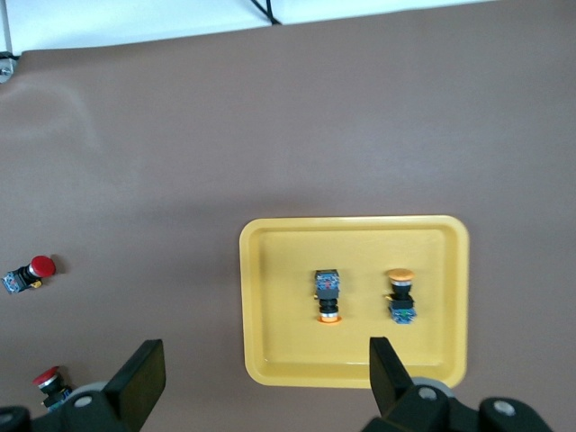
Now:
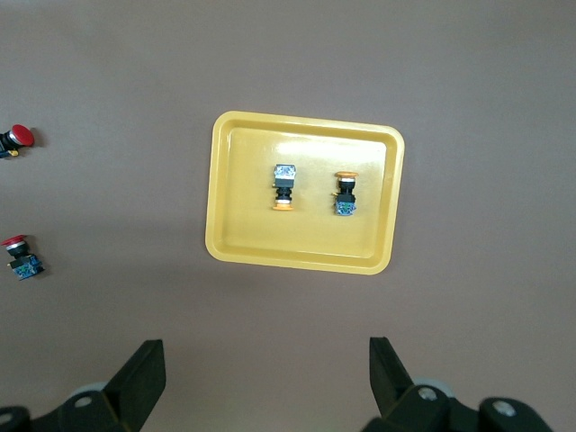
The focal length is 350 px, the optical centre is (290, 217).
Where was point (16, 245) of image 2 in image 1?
[49, 381]
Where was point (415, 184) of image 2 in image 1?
[485, 275]
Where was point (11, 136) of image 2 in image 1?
[31, 270]
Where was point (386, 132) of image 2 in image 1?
[442, 222]
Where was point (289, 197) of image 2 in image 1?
[335, 308]
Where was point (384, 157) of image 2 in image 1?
[443, 245]
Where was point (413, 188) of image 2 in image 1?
[483, 279]
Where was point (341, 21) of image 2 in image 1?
[372, 97]
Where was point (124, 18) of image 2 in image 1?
[132, 129]
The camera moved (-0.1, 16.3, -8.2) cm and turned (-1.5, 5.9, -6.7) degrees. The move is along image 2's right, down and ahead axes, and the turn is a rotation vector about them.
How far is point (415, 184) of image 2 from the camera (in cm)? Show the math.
In image 1: (485, 275)
Lens distortion: small
Corrected for the turn = (485, 275) rotated by (1.5, -5.9, 6.7) degrees = (433, 282)
Shift in y = 282 - 184 = 98 px
Pixels from centre = 282 - 217 = 65 px
Depth = (focal length * move down - pixels from centre * move ahead) / shift = (350 * 16.3 - 65 * (-8.2)) / 98 = (5705 - (-533)) / 98 = 6238 / 98 = 63.7 cm
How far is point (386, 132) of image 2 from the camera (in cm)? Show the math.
In image 1: (442, 222)
Lens distortion: small
Corrected for the turn = (442, 222) rotated by (1.5, -5.9, 6.7) degrees = (400, 228)
Shift in y = 228 - 132 = 96 px
Pixels from centre = 228 - 217 = 11 px
Depth = (focal length * move down - pixels from centre * move ahead) / shift = (350 * 16.3 - 11 * (-8.2)) / 96 = (5705 - (-90.2)) / 96 = 5795.2 / 96 = 60.4 cm
